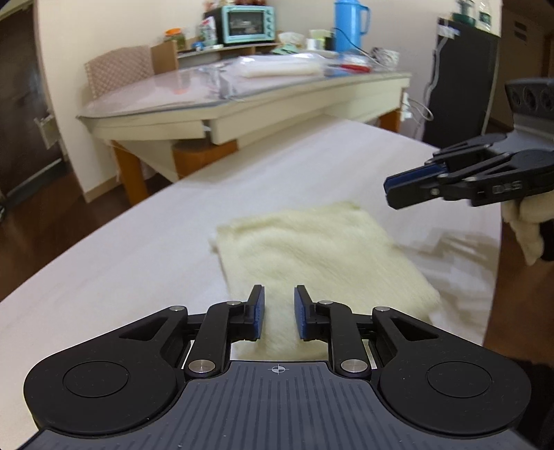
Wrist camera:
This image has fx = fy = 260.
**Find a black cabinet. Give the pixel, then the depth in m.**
<460, 86>, 0.751 meters

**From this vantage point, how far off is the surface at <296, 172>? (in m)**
It's about 0.339 meters away.

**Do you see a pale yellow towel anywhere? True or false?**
true

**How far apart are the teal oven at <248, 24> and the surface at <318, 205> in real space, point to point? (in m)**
About 1.796 meters.

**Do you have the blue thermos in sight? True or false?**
true

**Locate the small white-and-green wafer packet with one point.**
No small white-and-green wafer packet in view, so I can't say.

